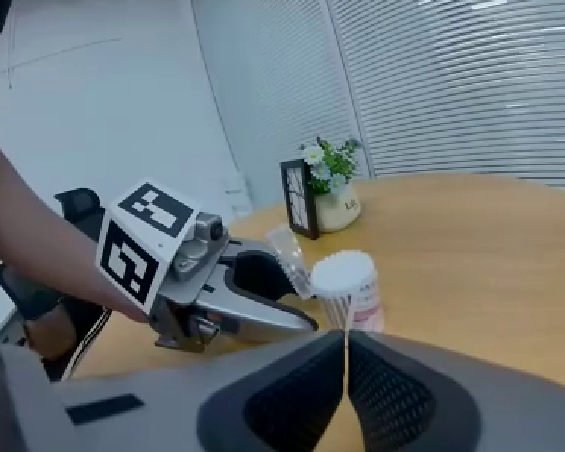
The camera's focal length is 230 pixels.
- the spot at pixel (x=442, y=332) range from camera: 6 in
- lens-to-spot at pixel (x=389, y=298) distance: 9 in
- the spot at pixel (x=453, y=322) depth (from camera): 6 in
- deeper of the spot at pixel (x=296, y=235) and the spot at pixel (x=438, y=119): the spot at pixel (x=438, y=119)
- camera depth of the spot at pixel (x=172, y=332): 8 in
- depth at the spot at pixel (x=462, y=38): 17 in
